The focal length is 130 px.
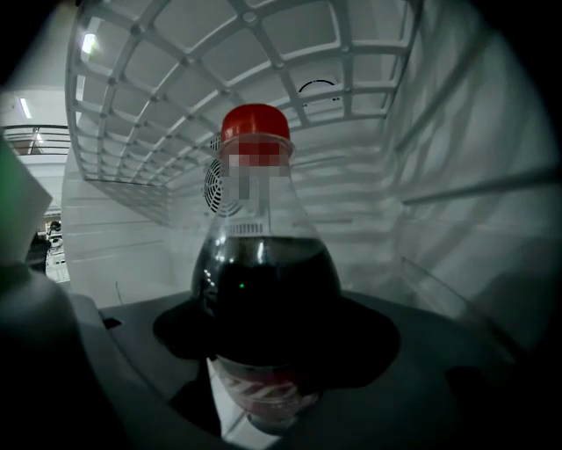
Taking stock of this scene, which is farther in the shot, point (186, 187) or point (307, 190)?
point (186, 187)

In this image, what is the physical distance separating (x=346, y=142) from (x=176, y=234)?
30.1cm

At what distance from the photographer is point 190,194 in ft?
0.66

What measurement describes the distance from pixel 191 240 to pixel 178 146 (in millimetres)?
152

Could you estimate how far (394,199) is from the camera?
88mm

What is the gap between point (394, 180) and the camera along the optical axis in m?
0.09

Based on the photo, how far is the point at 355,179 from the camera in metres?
0.10

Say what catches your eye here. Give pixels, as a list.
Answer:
- drink bottle (263,281)

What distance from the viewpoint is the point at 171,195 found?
0.23 metres

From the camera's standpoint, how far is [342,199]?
0.366 ft

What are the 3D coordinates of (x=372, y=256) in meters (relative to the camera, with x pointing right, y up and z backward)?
(0.088, -0.028, -0.101)

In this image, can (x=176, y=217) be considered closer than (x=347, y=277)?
No

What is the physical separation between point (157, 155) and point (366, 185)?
0.722ft

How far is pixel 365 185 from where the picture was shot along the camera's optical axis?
0.10 metres

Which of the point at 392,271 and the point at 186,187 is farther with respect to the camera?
the point at 186,187

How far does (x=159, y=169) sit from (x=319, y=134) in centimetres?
21.0

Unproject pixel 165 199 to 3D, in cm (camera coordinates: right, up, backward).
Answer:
(-21.9, 5.1, -22.3)

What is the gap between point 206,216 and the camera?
186 mm
